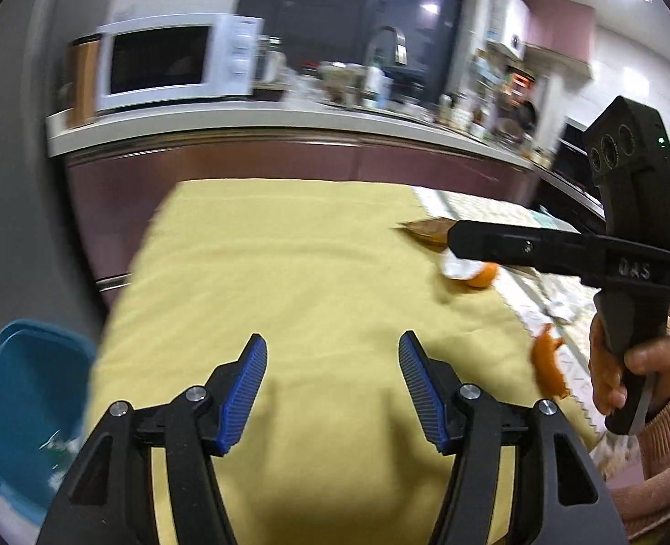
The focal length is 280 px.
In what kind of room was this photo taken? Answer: The photo was taken in a kitchen.
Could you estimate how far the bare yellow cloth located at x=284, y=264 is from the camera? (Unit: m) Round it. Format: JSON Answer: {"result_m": 0.24}
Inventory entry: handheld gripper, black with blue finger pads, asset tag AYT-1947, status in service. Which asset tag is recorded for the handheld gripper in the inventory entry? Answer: Asset tag AYT-1947
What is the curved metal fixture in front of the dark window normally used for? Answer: It is normally used for dispensing water at a sink.
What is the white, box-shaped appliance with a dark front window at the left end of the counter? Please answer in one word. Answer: Microwave
